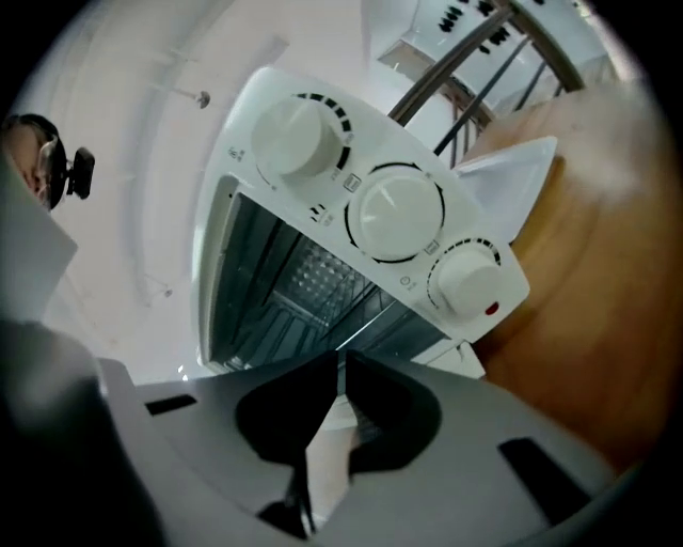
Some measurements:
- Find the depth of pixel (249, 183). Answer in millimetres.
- approximately 77 millimetres
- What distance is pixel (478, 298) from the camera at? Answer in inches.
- approximately 3.2 inches
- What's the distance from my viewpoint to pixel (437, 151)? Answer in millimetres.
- approximately 487 millimetres
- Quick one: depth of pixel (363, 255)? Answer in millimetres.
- approximately 88 millimetres
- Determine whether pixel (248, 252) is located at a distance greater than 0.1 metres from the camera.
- yep
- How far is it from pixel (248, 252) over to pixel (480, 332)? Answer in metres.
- approximately 0.231 metres
